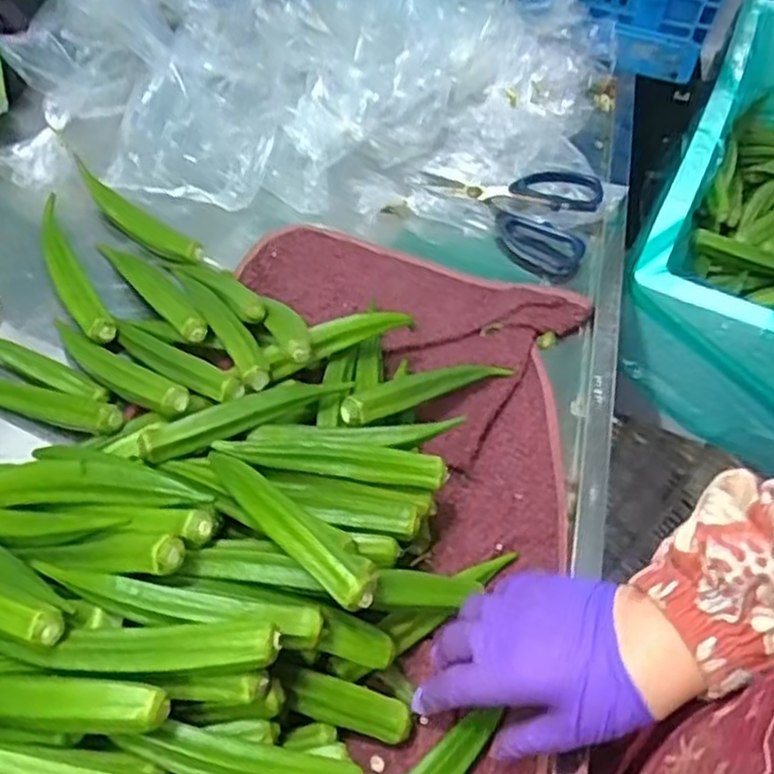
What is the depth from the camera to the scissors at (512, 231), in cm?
69.1
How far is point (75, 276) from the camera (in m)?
0.570
